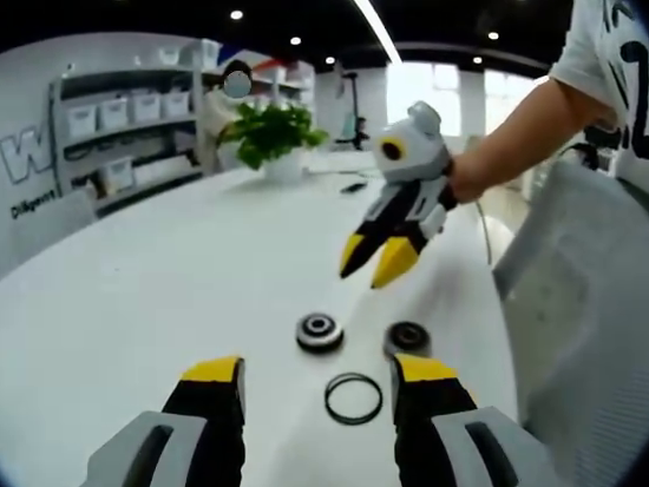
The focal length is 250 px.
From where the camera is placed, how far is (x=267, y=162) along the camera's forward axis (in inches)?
32.43

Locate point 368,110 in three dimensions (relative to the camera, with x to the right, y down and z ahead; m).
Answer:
(0.950, -2.792, 4.697)

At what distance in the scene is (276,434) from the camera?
13.9 centimetres

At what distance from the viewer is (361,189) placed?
73.6 cm

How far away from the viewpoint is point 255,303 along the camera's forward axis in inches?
10.98

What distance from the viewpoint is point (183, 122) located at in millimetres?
1949

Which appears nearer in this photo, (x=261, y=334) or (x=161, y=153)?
(x=261, y=334)

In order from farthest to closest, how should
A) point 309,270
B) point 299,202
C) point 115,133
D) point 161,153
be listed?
point 161,153 > point 115,133 > point 299,202 > point 309,270

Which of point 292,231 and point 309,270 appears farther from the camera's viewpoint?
point 292,231

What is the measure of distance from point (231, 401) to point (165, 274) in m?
0.348

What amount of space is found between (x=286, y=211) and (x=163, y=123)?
6.521ft

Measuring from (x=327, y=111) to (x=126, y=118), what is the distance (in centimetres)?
409.1

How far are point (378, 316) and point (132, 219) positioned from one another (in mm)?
795

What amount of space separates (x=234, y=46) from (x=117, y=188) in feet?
8.651

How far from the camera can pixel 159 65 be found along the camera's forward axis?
1433mm

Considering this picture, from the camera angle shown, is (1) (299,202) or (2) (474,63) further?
(2) (474,63)

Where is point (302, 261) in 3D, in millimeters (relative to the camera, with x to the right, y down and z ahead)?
(-32, 26, 365)

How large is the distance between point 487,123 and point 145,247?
552.7 centimetres

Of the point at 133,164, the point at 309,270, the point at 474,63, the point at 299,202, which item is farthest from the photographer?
the point at 474,63

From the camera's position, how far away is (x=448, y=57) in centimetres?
357.7

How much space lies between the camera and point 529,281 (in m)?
0.258

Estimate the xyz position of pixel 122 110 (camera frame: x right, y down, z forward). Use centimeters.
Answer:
(-164.7, -110.1, 133.6)

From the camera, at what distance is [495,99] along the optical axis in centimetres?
354.5
